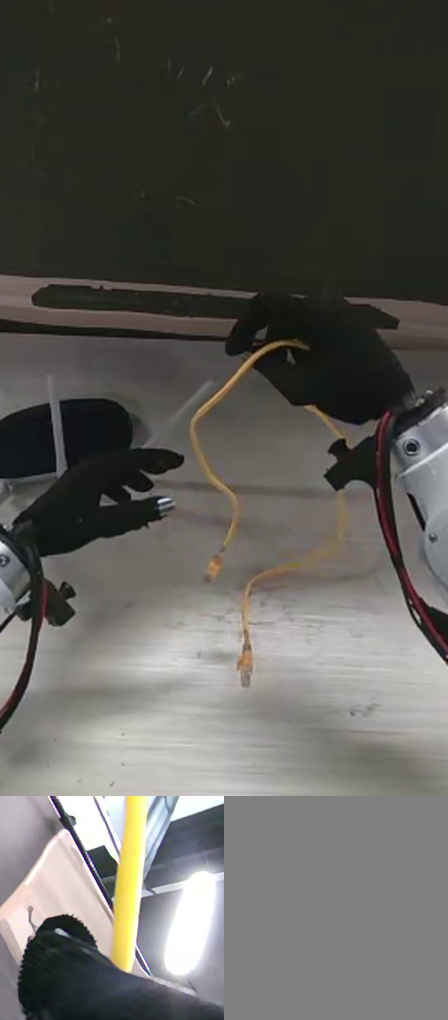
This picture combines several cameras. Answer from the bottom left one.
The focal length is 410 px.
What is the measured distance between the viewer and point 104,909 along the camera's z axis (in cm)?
120.1

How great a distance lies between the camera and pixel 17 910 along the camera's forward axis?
0.816 meters

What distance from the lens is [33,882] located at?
0.902 metres

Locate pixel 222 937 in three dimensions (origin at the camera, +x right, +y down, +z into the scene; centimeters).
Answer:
(76.9, 23.3, 335.9)

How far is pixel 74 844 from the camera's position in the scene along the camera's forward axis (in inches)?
45.88

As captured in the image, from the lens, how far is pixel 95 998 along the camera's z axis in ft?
0.229

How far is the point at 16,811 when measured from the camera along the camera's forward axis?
0.922 meters

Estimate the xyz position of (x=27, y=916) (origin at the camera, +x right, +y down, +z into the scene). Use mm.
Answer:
(-173, 16, 844)

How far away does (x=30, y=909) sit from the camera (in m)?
0.858

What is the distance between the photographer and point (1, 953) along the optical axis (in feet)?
2.398

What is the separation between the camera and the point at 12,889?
82.5cm
